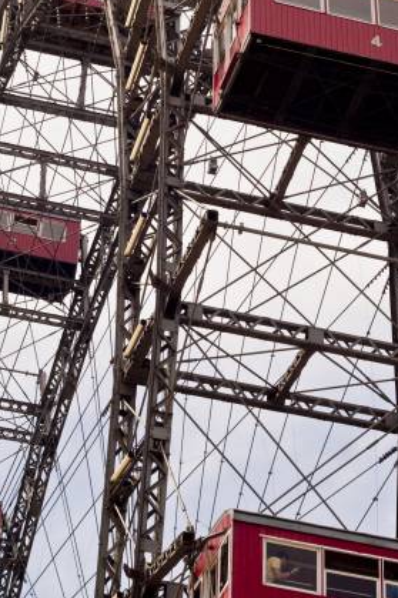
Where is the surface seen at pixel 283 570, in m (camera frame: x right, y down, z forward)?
(1.43, 4.61, 33.81)

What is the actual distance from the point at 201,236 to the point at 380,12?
5978 mm

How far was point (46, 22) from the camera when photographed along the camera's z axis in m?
58.3

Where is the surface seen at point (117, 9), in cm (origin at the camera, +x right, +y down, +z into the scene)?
(-194, -689, 4682)

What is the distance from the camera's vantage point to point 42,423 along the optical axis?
68.1 metres

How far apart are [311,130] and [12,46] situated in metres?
21.7

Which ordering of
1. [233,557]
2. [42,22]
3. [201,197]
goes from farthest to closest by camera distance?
[42,22] → [201,197] → [233,557]

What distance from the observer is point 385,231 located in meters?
43.0

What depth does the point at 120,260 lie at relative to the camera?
4106 centimetres

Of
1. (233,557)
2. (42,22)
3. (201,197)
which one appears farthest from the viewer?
(42,22)

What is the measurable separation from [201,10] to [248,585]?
38.7 feet

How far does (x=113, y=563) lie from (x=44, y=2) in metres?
22.4

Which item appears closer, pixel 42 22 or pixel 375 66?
pixel 375 66

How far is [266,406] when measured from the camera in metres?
41.0

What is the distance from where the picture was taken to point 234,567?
33.5 m

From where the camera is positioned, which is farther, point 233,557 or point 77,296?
point 77,296

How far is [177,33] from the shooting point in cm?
4262

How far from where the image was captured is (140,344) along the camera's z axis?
3937 cm

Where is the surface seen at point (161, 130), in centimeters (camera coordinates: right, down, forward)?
(-76, -344, 4024)

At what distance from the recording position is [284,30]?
1509 inches

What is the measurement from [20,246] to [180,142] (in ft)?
84.2

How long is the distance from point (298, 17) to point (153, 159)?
5806mm

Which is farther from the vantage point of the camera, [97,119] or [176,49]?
[97,119]
